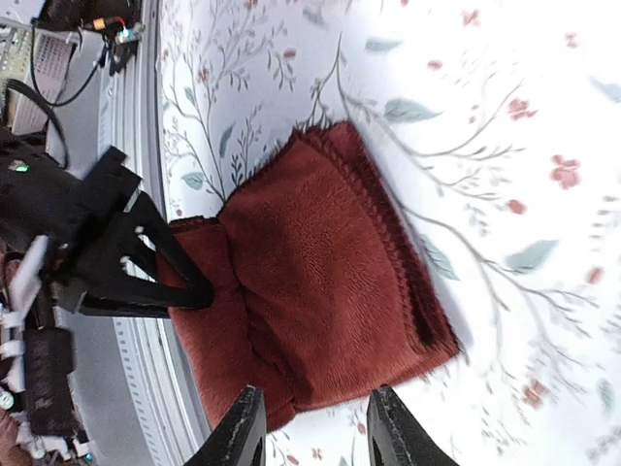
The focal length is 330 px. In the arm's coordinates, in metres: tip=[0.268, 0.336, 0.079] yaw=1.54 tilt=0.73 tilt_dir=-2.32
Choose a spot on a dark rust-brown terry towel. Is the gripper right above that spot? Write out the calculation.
Dark rust-brown terry towel: at (324, 315)
Going straight down, the gripper lands at: (393, 340)
Gap right in the picture: about -0.039 m
Gap up in the picture: about 0.008 m
Picture right, in the arm's axes = (cos(yaw), sin(yaw)) = (cos(1.54), sin(1.54)) = (0.031, 1.000)
Picture up, in the arm's axes = (-sin(yaw), cos(yaw)) = (-1.000, 0.031)
Move = gap right * picture right + gap up * picture up = -0.039 * (0.031, 1.000) + 0.008 * (-1.000, 0.031) = (-0.009, -0.039) m
Goal = tip + move = (0.268, 0.336) + (-0.009, -0.039) = (0.259, 0.297) m
Distance to move = sqrt((-0.009)^2 + (-0.039)^2) = 0.040 m
Lined up (within 0.02 m)? 0.040 >= 0.02, so no
